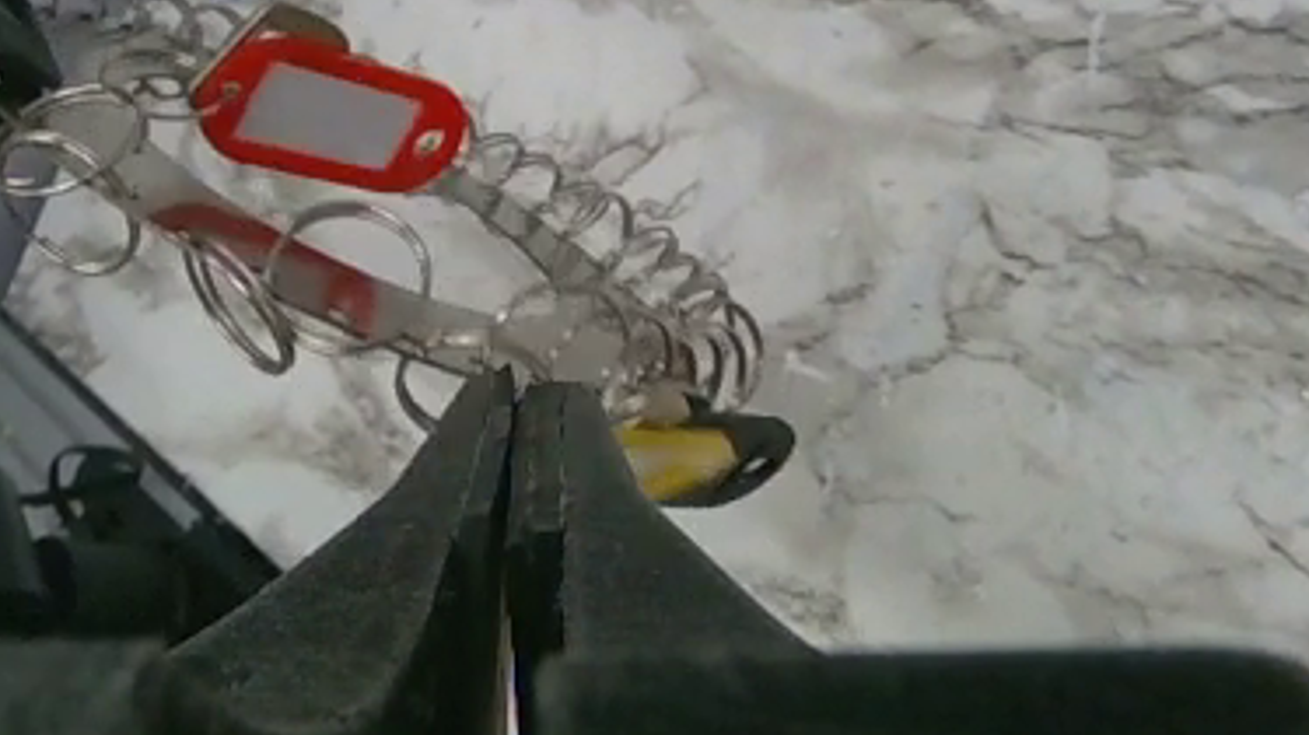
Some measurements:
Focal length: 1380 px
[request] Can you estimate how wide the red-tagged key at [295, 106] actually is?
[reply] 2.0 centimetres
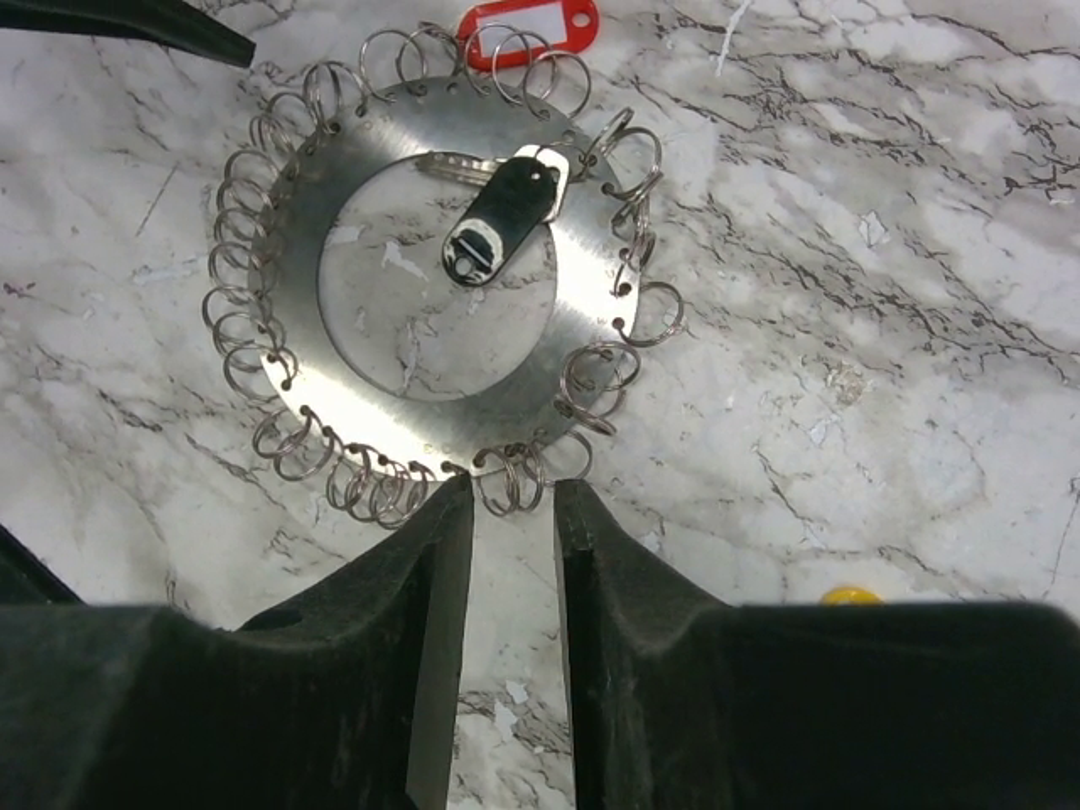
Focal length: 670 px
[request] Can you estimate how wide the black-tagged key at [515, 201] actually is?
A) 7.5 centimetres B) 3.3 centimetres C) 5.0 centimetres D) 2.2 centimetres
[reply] D) 2.2 centimetres
